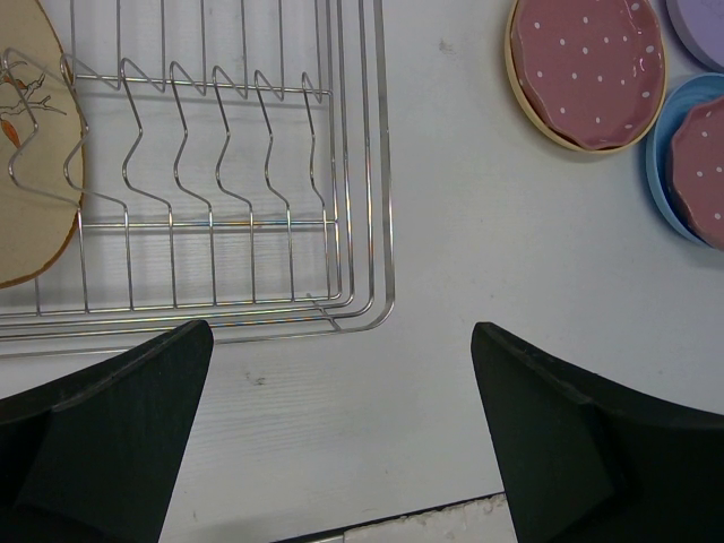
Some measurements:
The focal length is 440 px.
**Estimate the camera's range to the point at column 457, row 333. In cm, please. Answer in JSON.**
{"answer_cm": 42.1}

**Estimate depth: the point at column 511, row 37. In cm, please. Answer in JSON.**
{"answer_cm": 41.1}

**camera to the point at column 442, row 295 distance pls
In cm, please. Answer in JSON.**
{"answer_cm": 41.8}

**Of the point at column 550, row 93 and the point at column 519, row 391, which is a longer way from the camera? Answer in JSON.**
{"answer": "point at column 550, row 93"}

